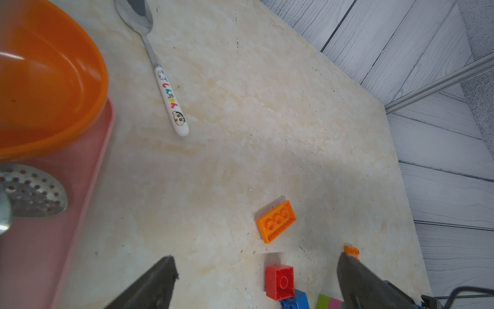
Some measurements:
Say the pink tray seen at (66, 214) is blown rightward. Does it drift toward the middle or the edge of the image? the middle
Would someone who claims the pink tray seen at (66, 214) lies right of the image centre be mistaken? yes
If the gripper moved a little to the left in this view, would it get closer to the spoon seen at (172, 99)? yes
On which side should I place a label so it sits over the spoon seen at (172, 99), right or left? left
